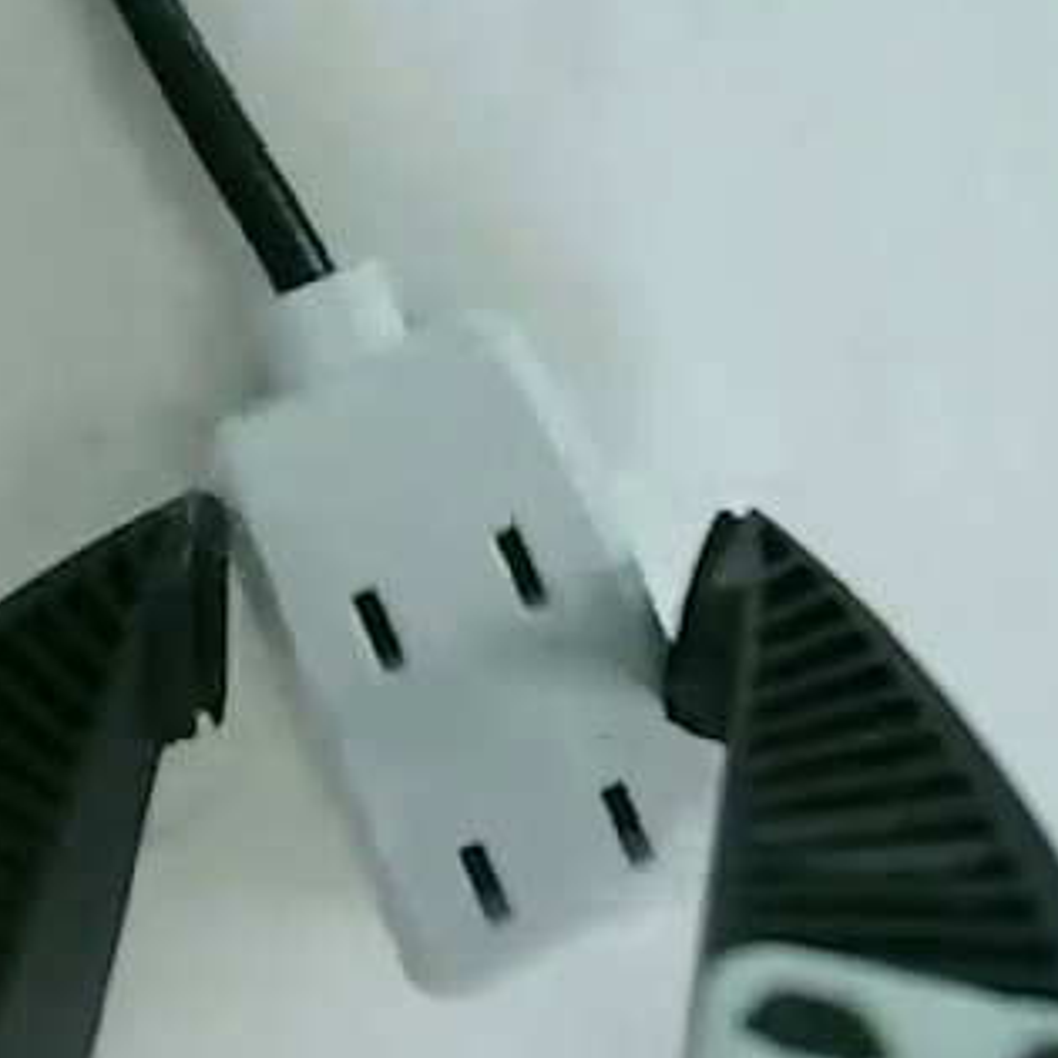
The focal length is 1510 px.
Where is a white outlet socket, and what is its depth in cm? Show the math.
Position in the image: (471, 703)
Edge pixels: (336, 273), (589, 921)
Apparent size = sqrt((589 - 336)^2 + (921 - 273)^2) = 696 px
Actual size ≈ 5.7 cm
Distance from the camera = focal length * actual size / apparent size = 1510 * 5.7 / 696 = 12.4 cm
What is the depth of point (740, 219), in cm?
13.1
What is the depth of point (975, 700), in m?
0.14
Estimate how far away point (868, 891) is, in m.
0.09
